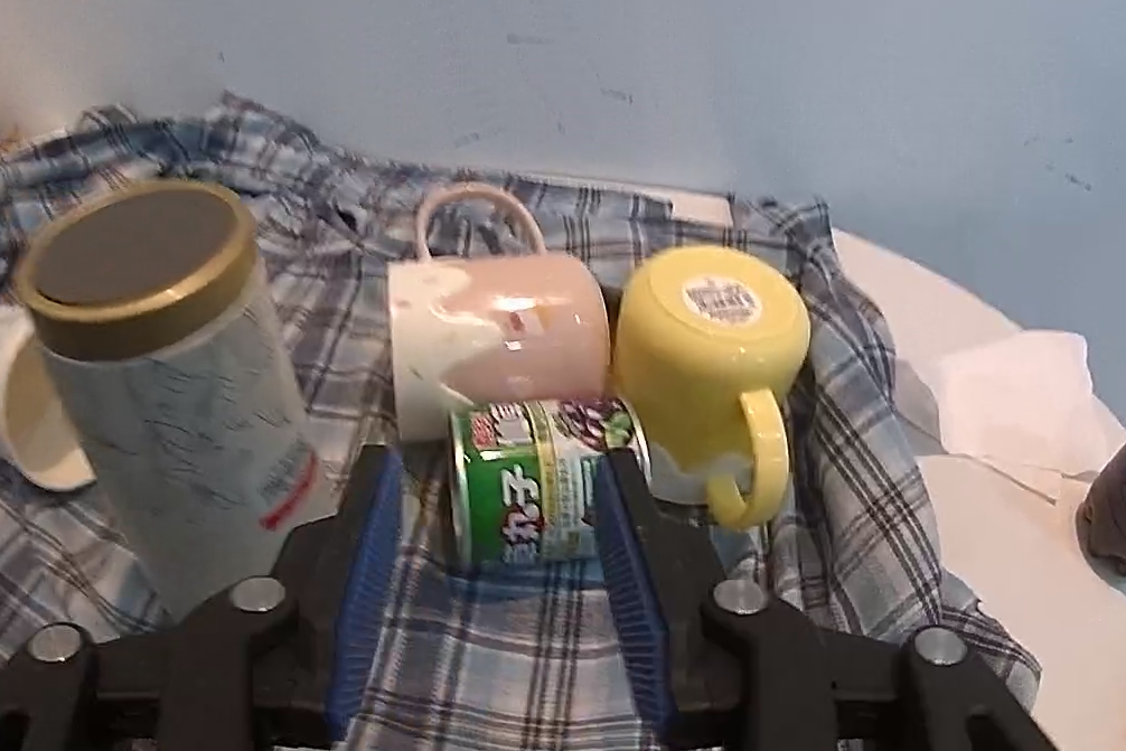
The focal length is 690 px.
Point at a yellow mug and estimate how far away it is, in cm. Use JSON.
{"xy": [712, 331], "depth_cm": 25.8}
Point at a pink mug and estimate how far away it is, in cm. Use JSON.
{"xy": [513, 326], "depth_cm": 28.4}
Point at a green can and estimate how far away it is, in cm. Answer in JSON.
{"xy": [525, 462], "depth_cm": 24.1}
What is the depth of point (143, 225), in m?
0.166
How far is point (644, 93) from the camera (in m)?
0.504
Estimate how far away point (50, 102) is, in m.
0.574
